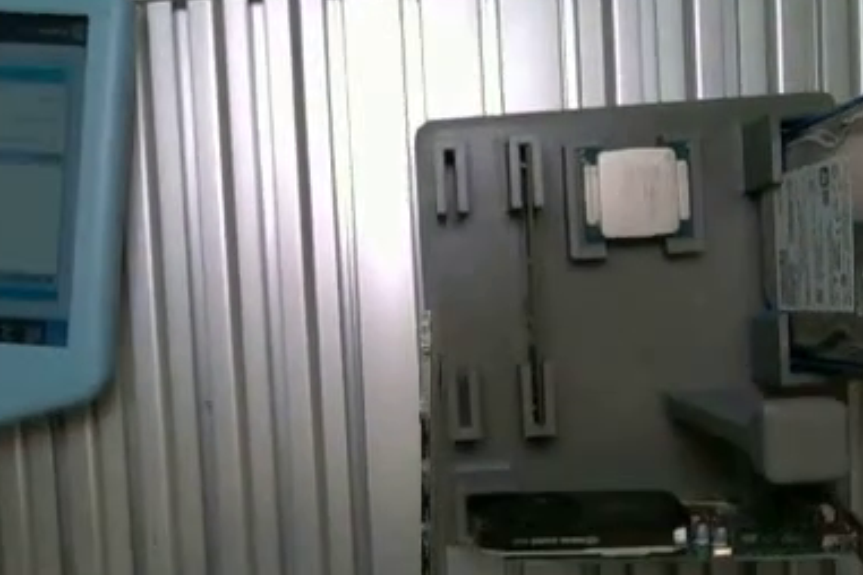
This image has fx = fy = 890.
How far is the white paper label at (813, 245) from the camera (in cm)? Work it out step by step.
Physical span: about 6.3 cm
Endpoints: (810, 165), (817, 312)
Span in the image = sqrt((817 - 810)^2 + (312 - 165)^2) = 147 px
Depth = focal length * physical span / span in the image = 890 * 6.3 / 147 = 38.1 cm
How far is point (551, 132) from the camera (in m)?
0.446
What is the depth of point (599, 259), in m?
0.441
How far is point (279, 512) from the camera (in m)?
0.473
